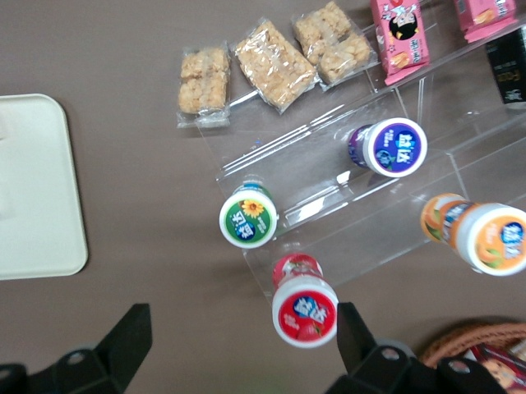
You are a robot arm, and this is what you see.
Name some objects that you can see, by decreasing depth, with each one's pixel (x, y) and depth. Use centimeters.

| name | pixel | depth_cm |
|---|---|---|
| white plastic tray | [42, 234] | 47.4 |
| brown wicker basket | [503, 336] | 46.9 |
| red snack package | [508, 370] | 44.6 |
| pink snack package | [399, 31] | 36.7 |

